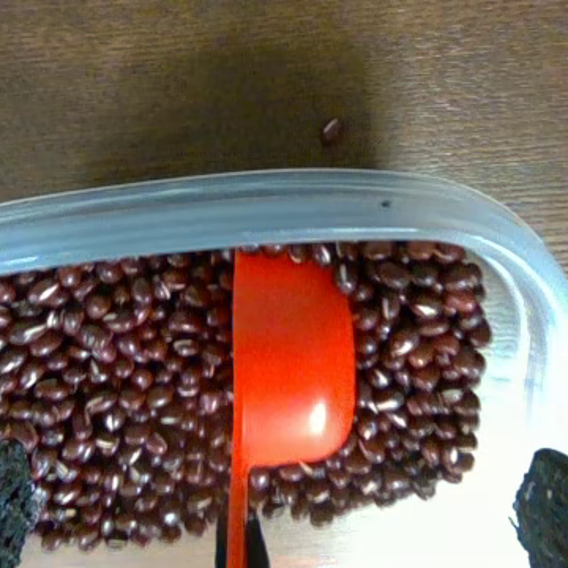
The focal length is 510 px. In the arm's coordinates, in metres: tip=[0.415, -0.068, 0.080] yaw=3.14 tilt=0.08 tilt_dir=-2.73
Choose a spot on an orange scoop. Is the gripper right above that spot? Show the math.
Orange scoop: at (292, 330)
Spot straight below the gripper: (274, 392)
Error right in the image: about 0.005 m
Error up in the image: about 0.013 m
Image right, in the arm's axes = (cos(yaw), sin(yaw)) = (cos(3.14), sin(3.14)) = (-1.000, 0.002)
Image up, in the arm's axes = (-sin(yaw), cos(yaw)) = (-0.002, -1.000)
Move = error right * image right + error up * image up = 0.005 * (-1.000, 0.002) + 0.013 * (-0.002, -1.000) = (-0.005, -0.013) m
Goal = tip + move = (0.415, -0.068) + (-0.005, -0.013) = (0.410, -0.081) m
Length of the move = sqrt((-0.005)^2 + (-0.013)^2) = 0.014 m
Lined up (within 0.02 m)? 0.014 < 0.02, so yes
